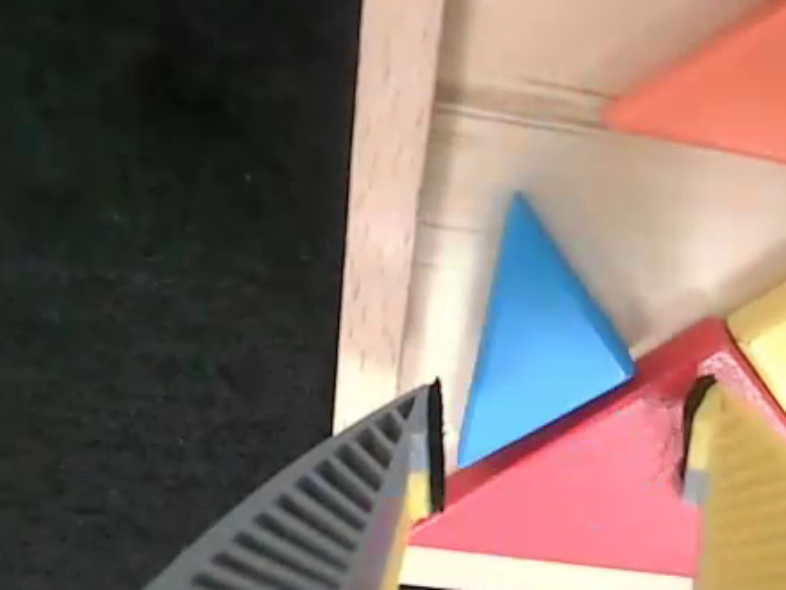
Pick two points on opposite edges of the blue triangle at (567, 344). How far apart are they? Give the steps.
Physical size: about 2.4 cm
Edges: (482, 328), (631, 357)
Apparent size = sqrt((631 - 482)^2 + (357 - 328)^2) = 152 px
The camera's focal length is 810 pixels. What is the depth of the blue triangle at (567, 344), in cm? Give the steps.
Depth = focal length * physical size / apparent size = 810 * 2.4 / 152 = 12.8 cm
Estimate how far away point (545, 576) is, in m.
0.146
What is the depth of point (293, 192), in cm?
12.3
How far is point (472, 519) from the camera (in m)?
0.140
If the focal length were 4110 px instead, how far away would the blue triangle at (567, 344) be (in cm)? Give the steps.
Depth = focal length * physical size / apparent size = 4110 * 2.4 / 152 = 64.9 cm
